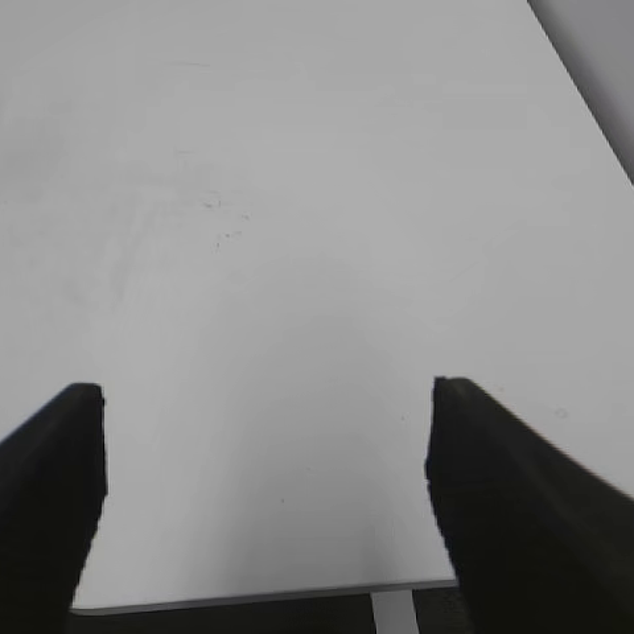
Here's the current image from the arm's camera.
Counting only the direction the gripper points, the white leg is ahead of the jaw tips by 5.1 inches.
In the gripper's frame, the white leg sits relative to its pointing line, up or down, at 8.3 inches down.
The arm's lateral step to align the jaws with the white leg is 2.5 inches right.
